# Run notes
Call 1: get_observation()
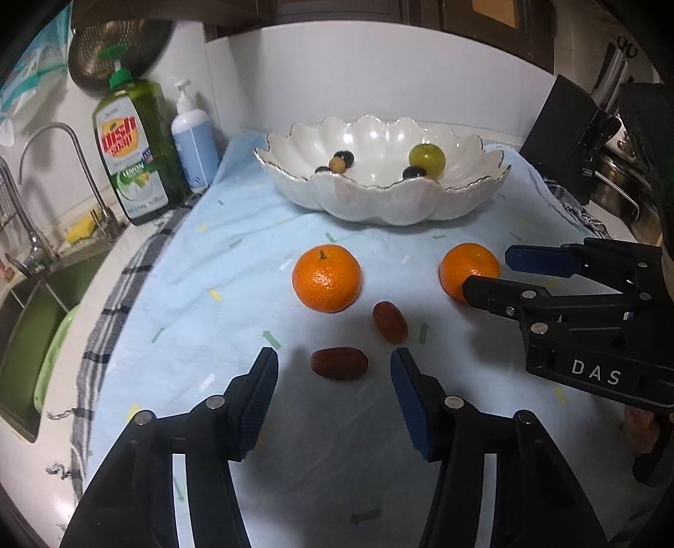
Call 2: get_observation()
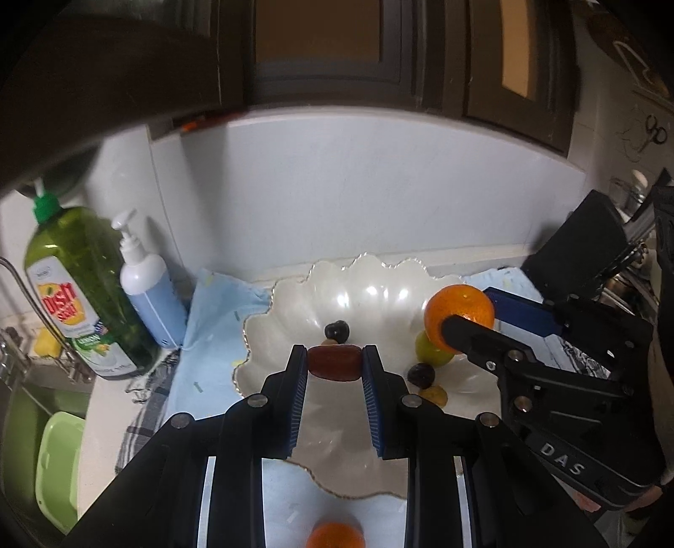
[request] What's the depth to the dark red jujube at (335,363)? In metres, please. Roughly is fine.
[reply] Around 0.12 m
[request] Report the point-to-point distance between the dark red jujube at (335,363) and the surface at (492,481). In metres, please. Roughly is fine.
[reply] Around 0.09 m
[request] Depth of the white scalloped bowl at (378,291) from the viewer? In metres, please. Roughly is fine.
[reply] Around 0.33 m
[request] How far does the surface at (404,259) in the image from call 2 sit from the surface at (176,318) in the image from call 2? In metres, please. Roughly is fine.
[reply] Around 0.32 m
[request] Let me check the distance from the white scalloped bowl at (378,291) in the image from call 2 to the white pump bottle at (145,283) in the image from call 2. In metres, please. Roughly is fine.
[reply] Around 0.28 m
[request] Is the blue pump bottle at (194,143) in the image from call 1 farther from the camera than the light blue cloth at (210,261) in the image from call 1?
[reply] Yes
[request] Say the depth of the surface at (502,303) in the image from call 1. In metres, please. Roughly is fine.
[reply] Around 0.11 m
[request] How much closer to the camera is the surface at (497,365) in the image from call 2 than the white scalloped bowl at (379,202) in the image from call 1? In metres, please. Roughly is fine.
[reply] 0.09 m
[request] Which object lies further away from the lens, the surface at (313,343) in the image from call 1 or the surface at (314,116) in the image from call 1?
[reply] The surface at (314,116) in the image from call 1
